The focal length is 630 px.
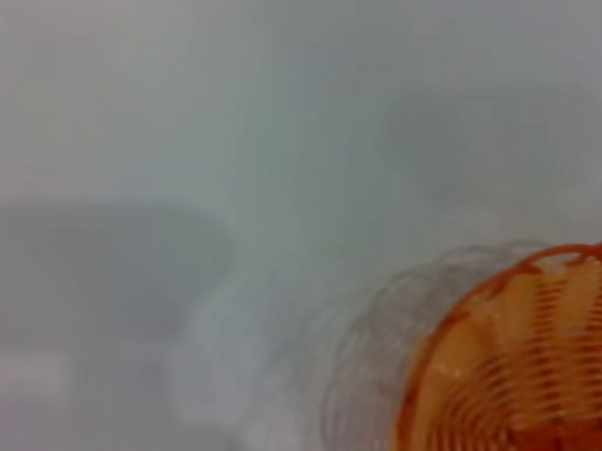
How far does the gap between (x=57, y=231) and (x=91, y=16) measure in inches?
3.64

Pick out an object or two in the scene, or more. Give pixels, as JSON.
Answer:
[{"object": "basket", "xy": [529, 384]}]

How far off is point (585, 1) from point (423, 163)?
0.144 metres

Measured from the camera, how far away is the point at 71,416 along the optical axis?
21.2 cm

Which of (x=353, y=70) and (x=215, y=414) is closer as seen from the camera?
(x=215, y=414)

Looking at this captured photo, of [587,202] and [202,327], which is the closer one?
[202,327]

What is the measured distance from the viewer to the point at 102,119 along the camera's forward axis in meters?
0.247

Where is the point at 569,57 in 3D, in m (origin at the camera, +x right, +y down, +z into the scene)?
(0.135, -0.084, 0.327)

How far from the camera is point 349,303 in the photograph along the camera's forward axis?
0.253 meters

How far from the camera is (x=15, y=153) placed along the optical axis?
23.3 centimetres

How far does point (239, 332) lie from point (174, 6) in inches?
5.56

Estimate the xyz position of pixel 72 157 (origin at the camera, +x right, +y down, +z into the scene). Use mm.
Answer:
(-86, -26, 239)

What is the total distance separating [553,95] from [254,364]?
0.652ft

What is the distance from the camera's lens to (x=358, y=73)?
0.946 feet

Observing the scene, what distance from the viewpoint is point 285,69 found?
0.278m

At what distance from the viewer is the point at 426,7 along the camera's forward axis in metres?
0.311

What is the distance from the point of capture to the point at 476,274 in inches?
10.75
